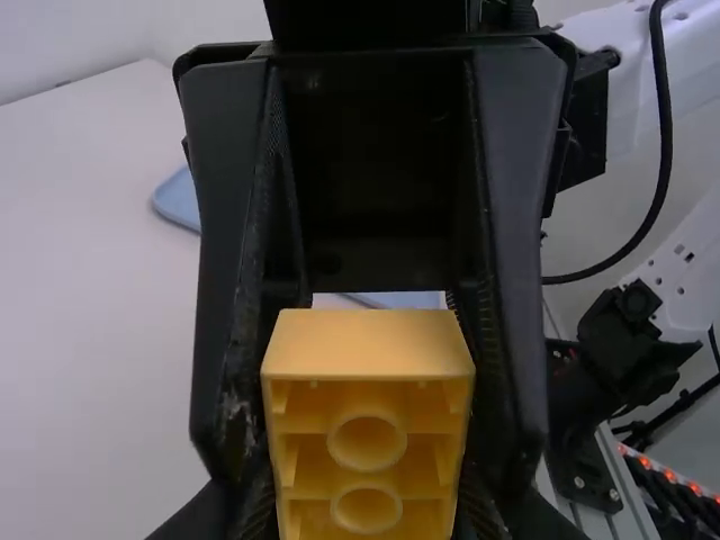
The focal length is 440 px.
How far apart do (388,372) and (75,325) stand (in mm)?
369

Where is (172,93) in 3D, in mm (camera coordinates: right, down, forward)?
(-338, -309, 747)

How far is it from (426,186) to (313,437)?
7.0 cm

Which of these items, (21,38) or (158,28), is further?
(158,28)

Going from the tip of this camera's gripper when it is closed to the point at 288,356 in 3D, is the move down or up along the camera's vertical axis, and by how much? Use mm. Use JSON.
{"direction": "up", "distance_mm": 21}

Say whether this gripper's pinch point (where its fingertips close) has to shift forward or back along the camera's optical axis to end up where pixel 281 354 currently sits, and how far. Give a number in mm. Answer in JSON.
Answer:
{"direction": "back", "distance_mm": 24}

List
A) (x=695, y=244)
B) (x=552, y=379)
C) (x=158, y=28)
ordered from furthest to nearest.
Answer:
(x=158, y=28), (x=552, y=379), (x=695, y=244)

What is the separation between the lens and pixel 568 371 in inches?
17.43

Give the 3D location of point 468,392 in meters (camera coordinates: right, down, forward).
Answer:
(0.015, 0.018, 0.067)

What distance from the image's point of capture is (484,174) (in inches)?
3.04

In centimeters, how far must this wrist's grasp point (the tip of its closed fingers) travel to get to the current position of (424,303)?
49.8

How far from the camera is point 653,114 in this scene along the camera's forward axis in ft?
0.712

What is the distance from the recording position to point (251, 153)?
0.265 feet

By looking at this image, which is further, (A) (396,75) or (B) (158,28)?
(B) (158,28)

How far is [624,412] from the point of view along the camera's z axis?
0.388 meters

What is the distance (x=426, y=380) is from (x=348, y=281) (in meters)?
0.070

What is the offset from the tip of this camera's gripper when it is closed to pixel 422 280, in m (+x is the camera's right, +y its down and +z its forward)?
(0.016, -0.032, 0.039)

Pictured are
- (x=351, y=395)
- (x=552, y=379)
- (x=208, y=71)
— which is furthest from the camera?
(x=552, y=379)

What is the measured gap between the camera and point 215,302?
63mm

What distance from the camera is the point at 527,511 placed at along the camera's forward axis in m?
0.066

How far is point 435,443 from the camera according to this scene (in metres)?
0.077

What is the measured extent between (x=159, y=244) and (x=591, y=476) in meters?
0.485

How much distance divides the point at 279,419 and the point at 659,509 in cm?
70.5

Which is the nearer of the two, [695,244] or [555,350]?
[695,244]

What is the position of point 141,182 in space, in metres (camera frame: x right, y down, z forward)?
(-0.275, -0.110, 0.525)

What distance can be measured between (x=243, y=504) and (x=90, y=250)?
1.395ft

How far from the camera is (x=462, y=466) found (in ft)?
0.247
